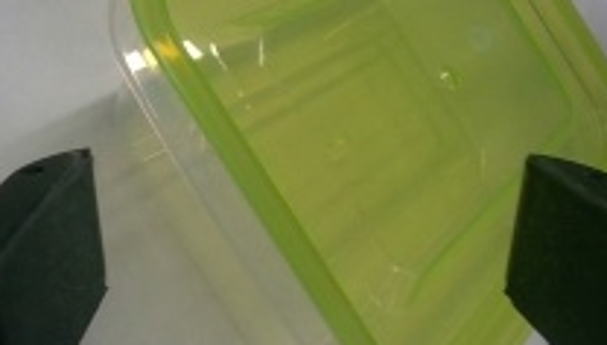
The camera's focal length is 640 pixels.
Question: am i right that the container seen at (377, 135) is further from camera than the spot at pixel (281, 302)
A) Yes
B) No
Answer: A

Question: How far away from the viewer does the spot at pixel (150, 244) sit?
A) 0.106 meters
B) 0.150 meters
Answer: B

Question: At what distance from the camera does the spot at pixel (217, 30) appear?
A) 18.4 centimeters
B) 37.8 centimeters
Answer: A

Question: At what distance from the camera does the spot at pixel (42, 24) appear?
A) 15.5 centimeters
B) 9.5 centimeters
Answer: A

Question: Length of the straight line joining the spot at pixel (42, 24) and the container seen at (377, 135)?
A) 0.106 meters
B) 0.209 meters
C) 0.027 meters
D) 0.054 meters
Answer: A

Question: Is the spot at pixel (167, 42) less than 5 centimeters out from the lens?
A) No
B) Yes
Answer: A

